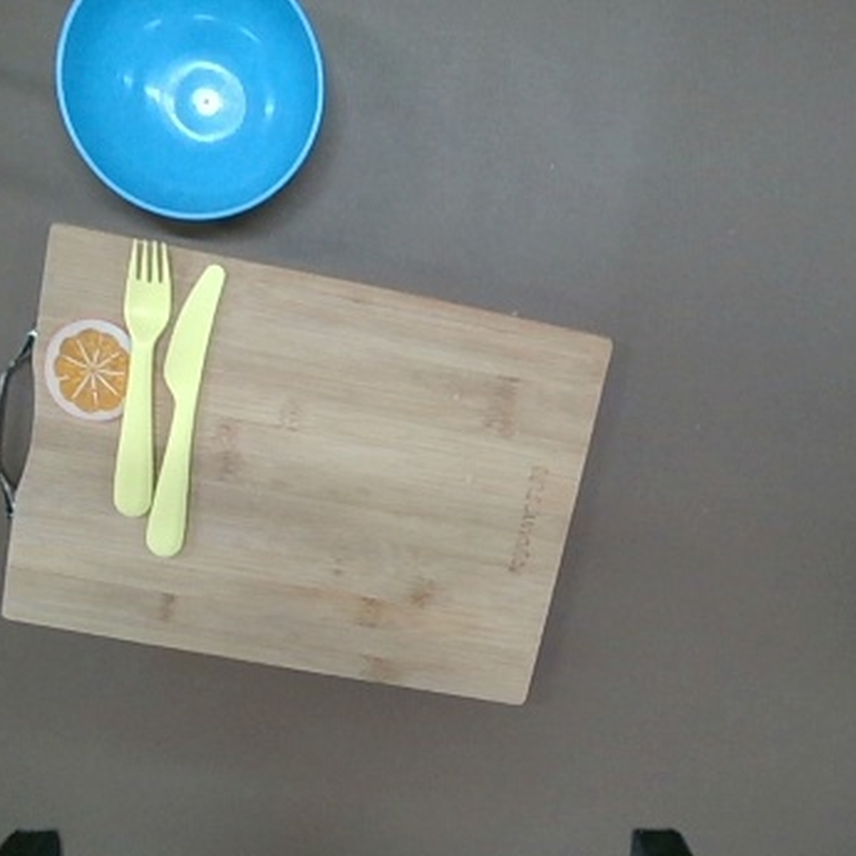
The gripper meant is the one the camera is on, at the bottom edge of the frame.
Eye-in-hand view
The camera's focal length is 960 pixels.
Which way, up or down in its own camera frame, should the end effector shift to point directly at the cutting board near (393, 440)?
up
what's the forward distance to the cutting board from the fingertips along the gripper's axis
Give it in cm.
42.0 cm
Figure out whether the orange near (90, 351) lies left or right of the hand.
left
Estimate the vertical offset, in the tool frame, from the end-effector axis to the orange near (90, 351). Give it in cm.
up 10.6 cm
